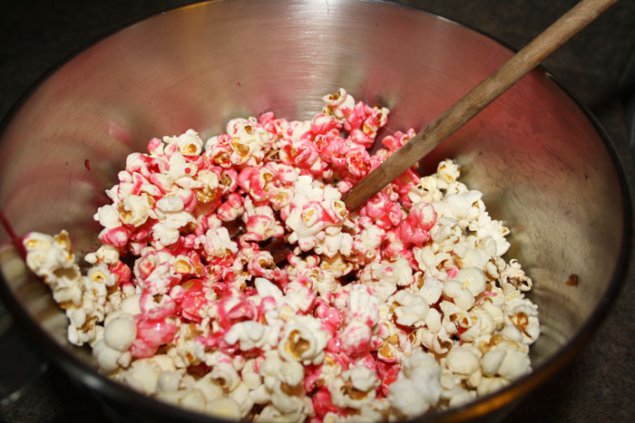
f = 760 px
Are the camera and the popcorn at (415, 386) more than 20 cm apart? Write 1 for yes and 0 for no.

1

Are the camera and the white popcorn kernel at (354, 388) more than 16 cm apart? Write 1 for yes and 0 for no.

1

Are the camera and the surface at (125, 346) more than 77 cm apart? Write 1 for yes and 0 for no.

0

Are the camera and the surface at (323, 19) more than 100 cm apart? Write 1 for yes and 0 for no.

0

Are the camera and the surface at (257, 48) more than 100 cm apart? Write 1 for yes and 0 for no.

0

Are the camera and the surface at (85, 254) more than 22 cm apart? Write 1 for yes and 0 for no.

1

